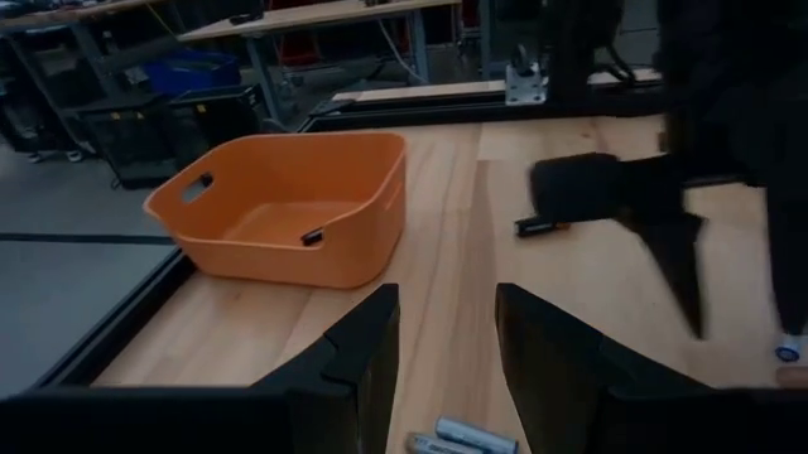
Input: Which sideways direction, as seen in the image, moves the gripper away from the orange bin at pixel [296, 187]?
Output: Right.
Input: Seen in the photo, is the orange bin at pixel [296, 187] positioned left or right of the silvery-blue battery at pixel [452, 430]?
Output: Left.
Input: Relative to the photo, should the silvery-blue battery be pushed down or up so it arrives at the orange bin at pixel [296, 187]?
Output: Up.
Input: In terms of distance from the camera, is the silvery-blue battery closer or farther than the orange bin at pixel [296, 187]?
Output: Closer.
